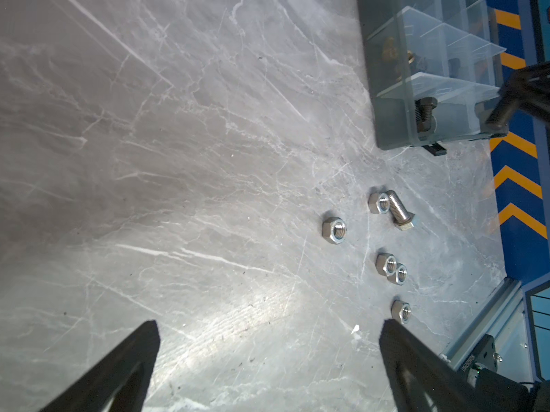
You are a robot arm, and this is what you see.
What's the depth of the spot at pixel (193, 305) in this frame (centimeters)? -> 17.3 centimeters
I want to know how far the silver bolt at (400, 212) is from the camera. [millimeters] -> 289 millimeters
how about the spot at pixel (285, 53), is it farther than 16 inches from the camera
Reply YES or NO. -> NO
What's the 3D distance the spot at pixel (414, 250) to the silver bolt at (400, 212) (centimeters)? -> 7.6 centimeters
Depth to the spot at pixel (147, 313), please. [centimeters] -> 15.8 centimeters
